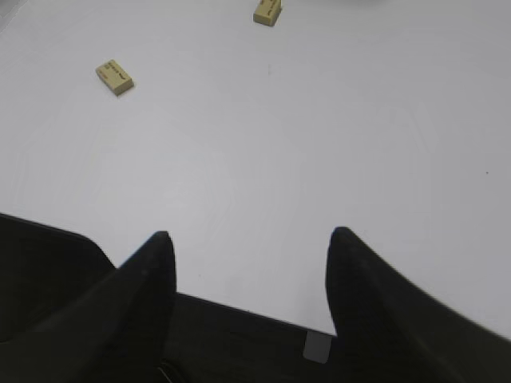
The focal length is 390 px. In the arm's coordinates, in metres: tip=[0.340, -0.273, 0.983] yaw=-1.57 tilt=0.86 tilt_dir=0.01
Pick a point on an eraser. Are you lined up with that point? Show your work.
Eraser: pixel (110, 72)
Where the gripper would land if lowered vertically: (252, 320)
Offset right in the picture: about -0.135 m
Offset up in the picture: about 0.227 m
Picture right, in the arm's axes = (cos(yaw), sin(yaw)) = (cos(-1.57), sin(-1.57)) = (0.001, -1.000)
Picture up, in the arm's axes = (-sin(yaw), cos(yaw)) = (1.000, 0.001)
Move = offset right * picture right + offset up * picture up = -0.135 * (0.001, -1.000) + 0.227 * (1.000, 0.001) = (0.227, 0.135) m
Target = tip + move = (0.340, -0.273) + (0.227, 0.135) = (0.567, -0.138) m
Length of the move = sqrt(0.227^2 + 0.135^2) = 0.264 m
Lined up (within 0.02 m)? 0.264 >= 0.02, so no
